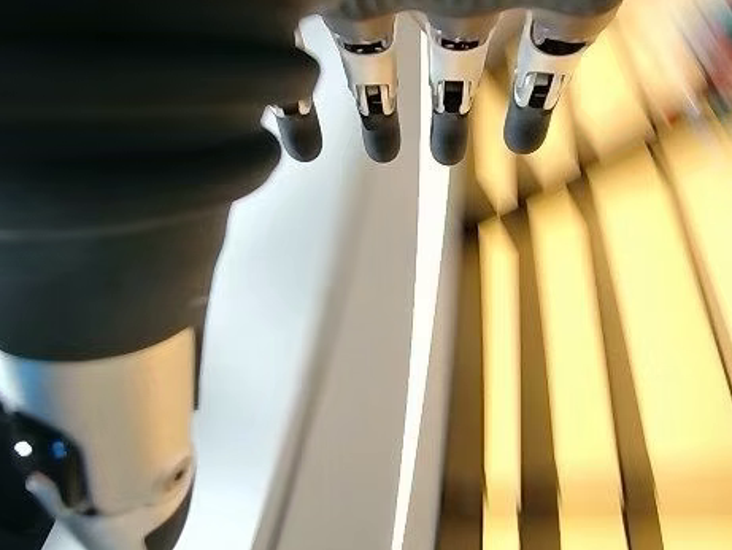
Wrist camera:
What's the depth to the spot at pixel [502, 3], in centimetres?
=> Around 8.5 centimetres.
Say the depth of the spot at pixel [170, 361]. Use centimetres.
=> Around 6.4 centimetres.
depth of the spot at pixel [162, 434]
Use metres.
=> Around 0.068 metres.
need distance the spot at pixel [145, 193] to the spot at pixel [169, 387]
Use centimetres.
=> Around 2.7 centimetres.
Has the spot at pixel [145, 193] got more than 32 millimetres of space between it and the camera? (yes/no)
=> Yes.
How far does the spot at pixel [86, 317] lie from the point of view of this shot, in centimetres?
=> Around 5.5 centimetres.
